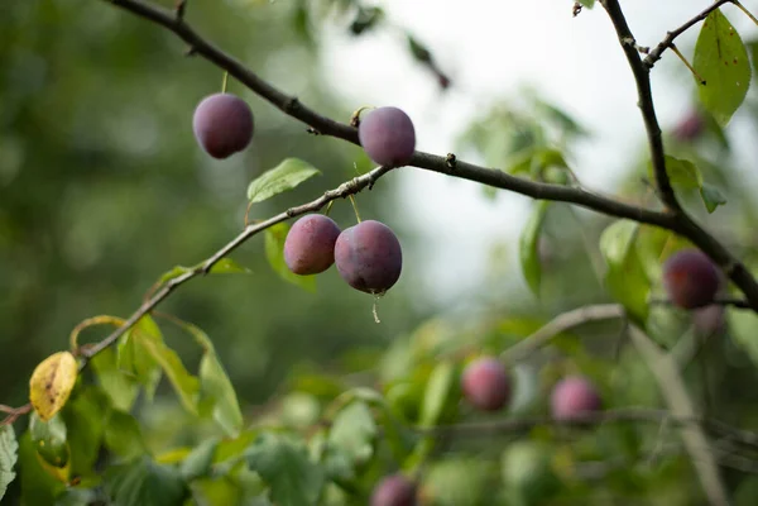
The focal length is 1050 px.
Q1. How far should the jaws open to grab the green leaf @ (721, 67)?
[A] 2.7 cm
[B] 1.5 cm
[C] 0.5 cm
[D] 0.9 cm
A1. [A] 2.7 cm

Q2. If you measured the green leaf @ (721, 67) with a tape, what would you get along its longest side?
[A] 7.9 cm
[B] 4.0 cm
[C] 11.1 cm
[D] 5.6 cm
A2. [D] 5.6 cm

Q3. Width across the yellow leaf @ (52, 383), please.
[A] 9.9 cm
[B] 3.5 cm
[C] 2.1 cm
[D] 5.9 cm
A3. [C] 2.1 cm

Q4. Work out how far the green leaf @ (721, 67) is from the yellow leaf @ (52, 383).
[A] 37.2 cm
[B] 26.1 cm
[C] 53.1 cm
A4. [A] 37.2 cm

